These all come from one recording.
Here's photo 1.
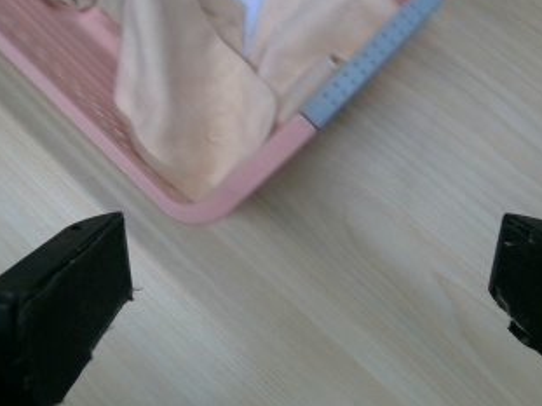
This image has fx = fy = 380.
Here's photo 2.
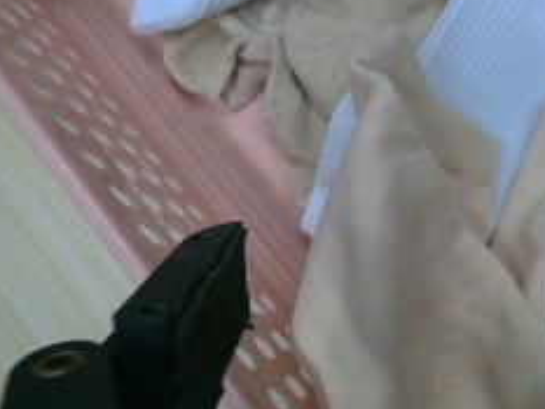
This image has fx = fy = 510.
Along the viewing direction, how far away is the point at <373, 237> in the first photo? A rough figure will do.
Relative to the camera, the point at <373, 237> in the first photo sits at a depth of 226 millimetres.

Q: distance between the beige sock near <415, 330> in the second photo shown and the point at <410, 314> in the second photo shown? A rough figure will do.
The actual distance between the beige sock near <415, 330> in the second photo shown and the point at <410, 314> in the second photo shown is close to 6 millimetres.

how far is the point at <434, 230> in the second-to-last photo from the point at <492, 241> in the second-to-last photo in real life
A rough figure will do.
The vector from the point at <492, 241> in the second-to-last photo to the point at <434, 230> in the second-to-last photo has a length of 35 millimetres.

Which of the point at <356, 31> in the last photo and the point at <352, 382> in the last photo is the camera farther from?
When the point at <356, 31> in the last photo and the point at <352, 382> in the last photo are compared by camera distance, the farther is the point at <356, 31> in the last photo.

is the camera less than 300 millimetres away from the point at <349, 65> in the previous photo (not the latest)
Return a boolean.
True

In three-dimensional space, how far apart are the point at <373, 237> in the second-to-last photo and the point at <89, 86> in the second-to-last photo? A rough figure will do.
The segment joining the point at <373, 237> in the second-to-last photo and the point at <89, 86> in the second-to-last photo has a length of 201 millimetres.

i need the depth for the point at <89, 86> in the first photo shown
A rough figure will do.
The camera is separated from the point at <89, 86> in the first photo shown by 241 millimetres.

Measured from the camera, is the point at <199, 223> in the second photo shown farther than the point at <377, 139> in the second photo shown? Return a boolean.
True

